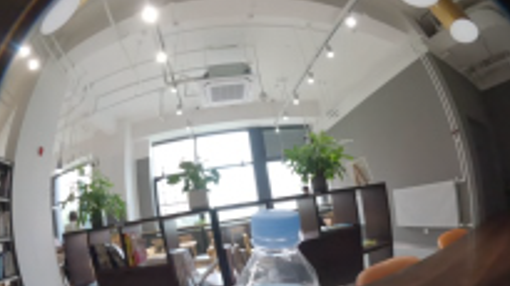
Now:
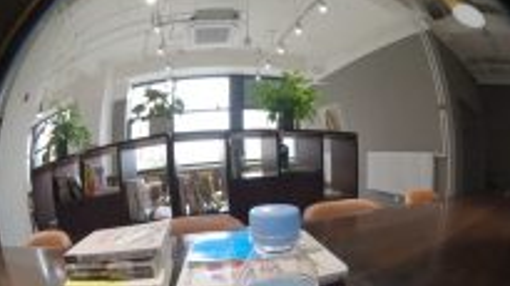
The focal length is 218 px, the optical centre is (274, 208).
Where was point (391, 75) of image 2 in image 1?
[403, 108]
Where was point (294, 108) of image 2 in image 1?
[326, 169]
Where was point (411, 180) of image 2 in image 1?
[437, 211]
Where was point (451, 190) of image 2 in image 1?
[475, 212]
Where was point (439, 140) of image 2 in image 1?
[457, 166]
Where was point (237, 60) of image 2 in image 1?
[254, 114]
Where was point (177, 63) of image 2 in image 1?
[196, 120]
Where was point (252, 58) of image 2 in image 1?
[268, 110]
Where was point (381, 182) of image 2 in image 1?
[410, 218]
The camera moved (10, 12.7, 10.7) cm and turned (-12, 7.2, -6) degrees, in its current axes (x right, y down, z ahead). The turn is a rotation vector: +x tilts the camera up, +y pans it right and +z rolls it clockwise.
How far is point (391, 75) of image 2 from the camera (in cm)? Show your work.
Same point in image 1: (403, 108)
Lens distortion: too large to triangulate
Estimated depth ≈ 281.7 cm
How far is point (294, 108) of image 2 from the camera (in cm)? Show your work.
Same point in image 1: (326, 169)
Lens distortion: too large to triangulate
Estimated depth ≈ 158.4 cm
